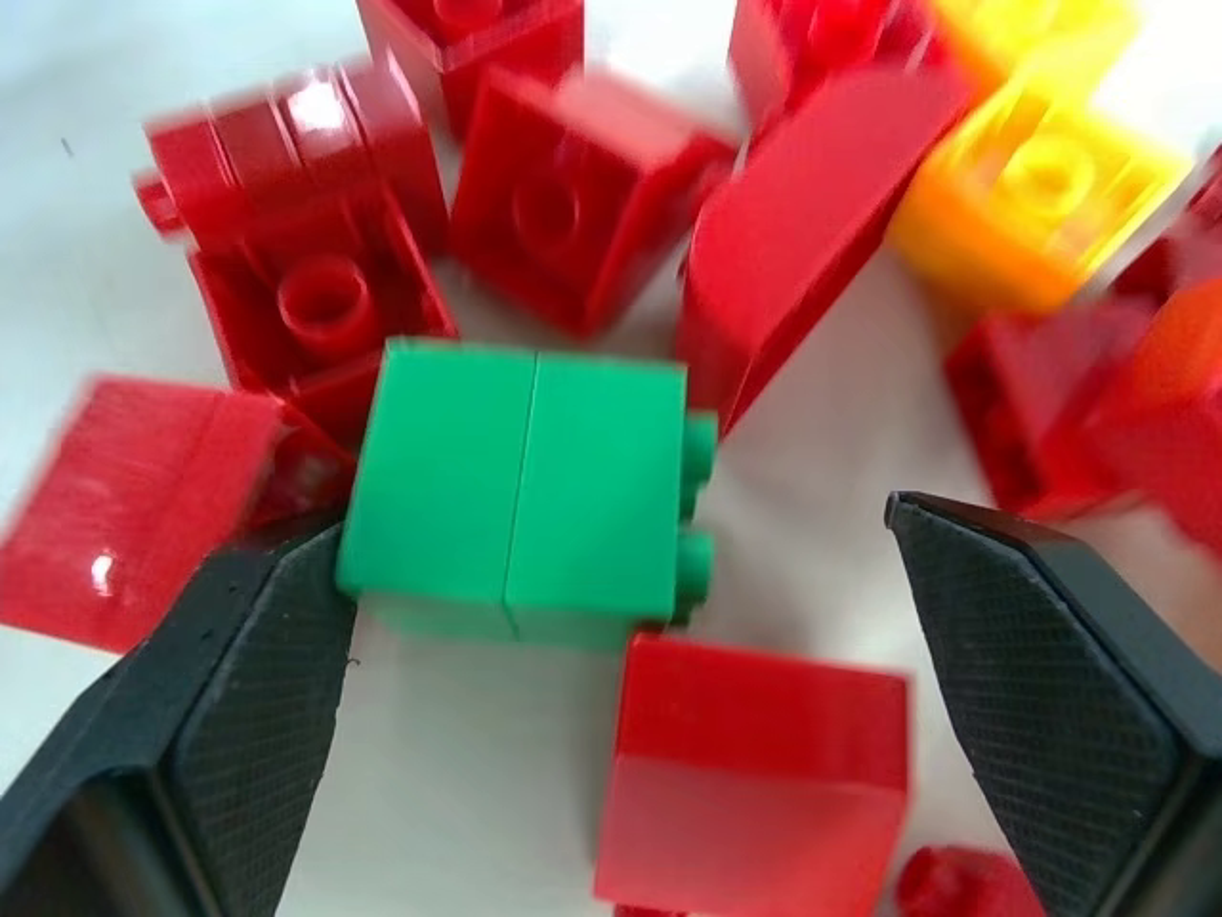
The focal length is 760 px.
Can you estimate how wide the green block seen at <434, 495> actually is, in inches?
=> Probably around 0.7 inches.
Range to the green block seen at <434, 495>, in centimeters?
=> It's 8.8 centimeters away.
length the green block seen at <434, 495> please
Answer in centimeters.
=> around 3.1 centimeters
